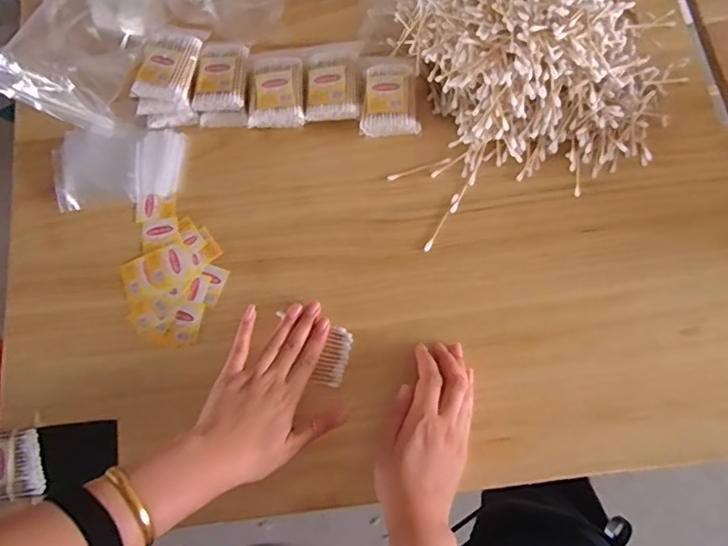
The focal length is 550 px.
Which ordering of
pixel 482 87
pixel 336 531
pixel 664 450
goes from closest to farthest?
pixel 664 450, pixel 482 87, pixel 336 531

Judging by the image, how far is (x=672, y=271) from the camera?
543 mm

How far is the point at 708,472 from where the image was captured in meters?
1.010

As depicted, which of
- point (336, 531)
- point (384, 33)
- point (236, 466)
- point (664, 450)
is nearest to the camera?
point (236, 466)

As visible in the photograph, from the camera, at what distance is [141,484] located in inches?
16.22

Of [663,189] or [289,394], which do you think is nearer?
[289,394]

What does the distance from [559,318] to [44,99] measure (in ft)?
1.950

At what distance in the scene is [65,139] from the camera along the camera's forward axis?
1.976 feet

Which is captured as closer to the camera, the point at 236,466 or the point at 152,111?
the point at 236,466

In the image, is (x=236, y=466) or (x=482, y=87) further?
(x=482, y=87)

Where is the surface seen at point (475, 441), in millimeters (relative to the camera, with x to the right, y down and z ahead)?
(104, 158, 518)

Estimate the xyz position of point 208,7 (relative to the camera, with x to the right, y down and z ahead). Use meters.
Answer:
(-0.172, -0.293, 0.608)

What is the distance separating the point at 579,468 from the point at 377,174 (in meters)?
0.348

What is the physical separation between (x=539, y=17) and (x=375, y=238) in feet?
0.838

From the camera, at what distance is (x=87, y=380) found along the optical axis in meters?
0.551

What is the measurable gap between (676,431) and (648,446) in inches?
1.17

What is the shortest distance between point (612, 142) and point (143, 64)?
0.498 m

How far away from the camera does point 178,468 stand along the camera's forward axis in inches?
16.87

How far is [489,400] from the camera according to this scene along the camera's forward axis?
0.525 m

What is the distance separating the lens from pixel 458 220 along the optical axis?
576mm

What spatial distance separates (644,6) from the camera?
0.631 meters

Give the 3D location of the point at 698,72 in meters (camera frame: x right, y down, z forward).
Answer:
(0.363, -0.217, 0.601)

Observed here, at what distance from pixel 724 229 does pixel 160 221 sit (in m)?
0.581
